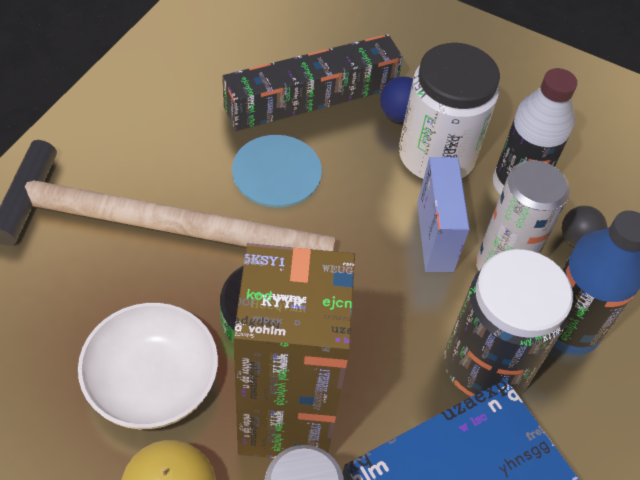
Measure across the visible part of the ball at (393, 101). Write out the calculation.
Physical size ≈ 4.3 cm
Endpoints: (390, 118), (399, 77)
Size in the image = √((399 - 390)² + (118 - 77)²) = 42 px
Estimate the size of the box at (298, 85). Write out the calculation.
Physical size ≈ 19.5 cm
Endpoints: (224, 104), (402, 59)
Size in the image = √((402 - 224)² + (104 - 59)²) = 184 px
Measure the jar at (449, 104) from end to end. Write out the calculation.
Physical size ≈ 11.1 cm
Endpoints: (432, 156), (469, 45)
Size in the image = √((469 - 432)² + (156 - 45)²) = 117 px
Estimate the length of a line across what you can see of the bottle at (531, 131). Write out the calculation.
Physical size ≈ 5.1 cm
Endpoints: (512, 124), (564, 144)
Size in the image = √((564 - 512)² + (144 - 124)²) = 56 px
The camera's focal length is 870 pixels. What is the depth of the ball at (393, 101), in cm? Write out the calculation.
Depth = focal length · physical size / size in the image = 870 · 4.3 / 42 = 89.1 cm
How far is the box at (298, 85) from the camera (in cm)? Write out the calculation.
Depth = focal length · physical size / size in the image = 870 · 19.5 / 184 = 92.2 cm
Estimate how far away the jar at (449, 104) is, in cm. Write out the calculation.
Depth = focal length · physical size / size in the image = 870 · 11.1 / 117 = 82.5 cm
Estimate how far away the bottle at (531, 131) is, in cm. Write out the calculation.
Depth = focal length · physical size / size in the image = 870 · 5.1 / 56 = 79.2 cm
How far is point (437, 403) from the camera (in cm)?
75.5
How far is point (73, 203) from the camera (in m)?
0.82
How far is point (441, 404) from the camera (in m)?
0.76
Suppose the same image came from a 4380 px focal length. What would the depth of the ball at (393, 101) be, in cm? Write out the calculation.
Depth = focal length · physical size / size in the image = 4380 · 4.3 / 42 = 448.4 cm
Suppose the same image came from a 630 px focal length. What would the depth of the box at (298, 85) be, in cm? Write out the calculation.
Depth = focal length · physical size / size in the image = 630 · 19.5 / 184 = 66.8 cm
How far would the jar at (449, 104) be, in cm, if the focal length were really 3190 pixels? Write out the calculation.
Depth = focal length · physical size / size in the image = 3190 · 11.1 / 117 = 302.6 cm
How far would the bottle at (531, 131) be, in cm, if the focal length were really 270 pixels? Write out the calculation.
Depth = focal length · physical size / size in the image = 270 · 5.1 / 56 = 24.6 cm
